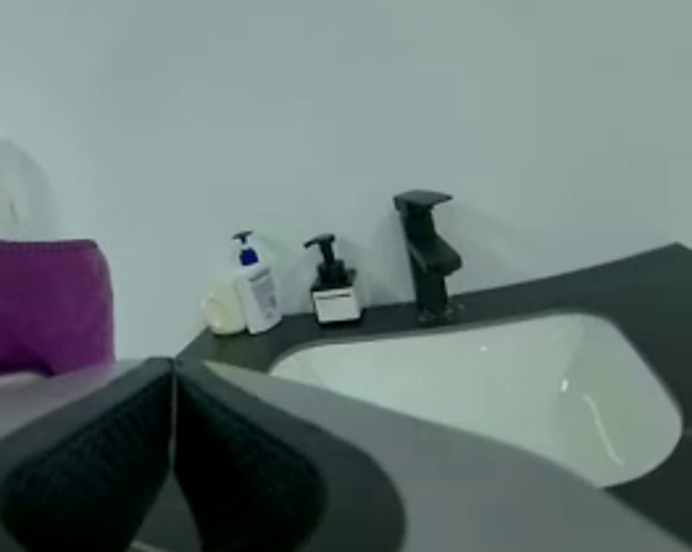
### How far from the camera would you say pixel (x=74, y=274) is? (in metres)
0.128 meters

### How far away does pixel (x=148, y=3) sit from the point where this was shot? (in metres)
0.579 meters

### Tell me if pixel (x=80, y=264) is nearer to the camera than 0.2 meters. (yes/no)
yes

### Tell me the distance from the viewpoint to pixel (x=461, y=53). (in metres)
0.576 meters

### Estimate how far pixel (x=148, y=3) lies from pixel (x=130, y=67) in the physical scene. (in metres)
0.137 meters

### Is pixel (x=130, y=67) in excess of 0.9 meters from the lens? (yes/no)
no

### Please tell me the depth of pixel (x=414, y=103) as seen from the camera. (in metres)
0.611 meters

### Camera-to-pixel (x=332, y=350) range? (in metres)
0.645 meters

